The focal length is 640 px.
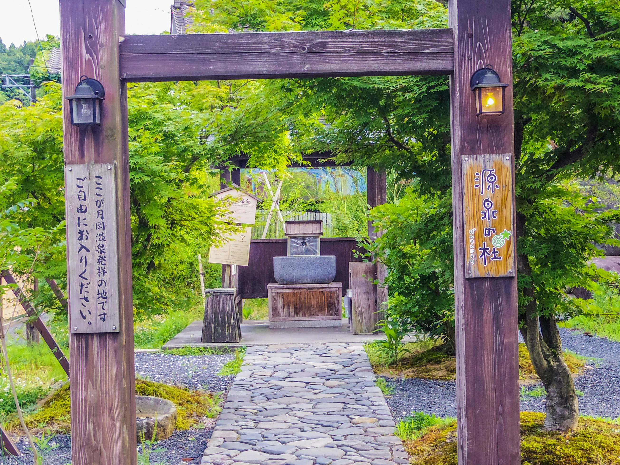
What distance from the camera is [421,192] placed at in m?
4.30

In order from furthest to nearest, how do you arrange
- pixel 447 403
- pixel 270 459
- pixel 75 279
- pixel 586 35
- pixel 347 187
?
1. pixel 347 187
2. pixel 447 403
3. pixel 270 459
4. pixel 586 35
5. pixel 75 279

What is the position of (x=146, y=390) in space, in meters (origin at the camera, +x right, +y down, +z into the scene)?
(-1.47, 1.42, 5.70)

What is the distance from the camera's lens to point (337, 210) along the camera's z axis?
13.8m

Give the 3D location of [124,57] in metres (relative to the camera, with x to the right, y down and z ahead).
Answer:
(-0.89, -0.84, 3.00)

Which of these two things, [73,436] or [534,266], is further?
[534,266]

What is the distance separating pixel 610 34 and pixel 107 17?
270 cm

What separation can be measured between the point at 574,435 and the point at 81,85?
3742 millimetres

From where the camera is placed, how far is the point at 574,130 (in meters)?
3.78

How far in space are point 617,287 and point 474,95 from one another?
264 centimetres

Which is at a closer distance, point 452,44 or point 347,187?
point 452,44

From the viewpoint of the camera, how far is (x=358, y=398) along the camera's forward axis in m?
6.12

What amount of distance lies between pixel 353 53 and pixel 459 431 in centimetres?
189

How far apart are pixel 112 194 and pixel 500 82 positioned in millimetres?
1848

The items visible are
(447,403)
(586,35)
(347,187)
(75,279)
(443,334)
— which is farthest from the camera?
(347,187)

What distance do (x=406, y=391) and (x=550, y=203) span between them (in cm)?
272

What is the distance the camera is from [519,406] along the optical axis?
3.27 m

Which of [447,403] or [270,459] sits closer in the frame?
[270,459]

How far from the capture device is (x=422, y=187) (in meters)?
4.25

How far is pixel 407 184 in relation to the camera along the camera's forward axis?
5.69 meters

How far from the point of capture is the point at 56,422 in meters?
5.22

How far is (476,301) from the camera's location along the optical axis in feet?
9.89

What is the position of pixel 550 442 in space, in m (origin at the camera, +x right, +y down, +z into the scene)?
(1.53, 1.34, 4.19)
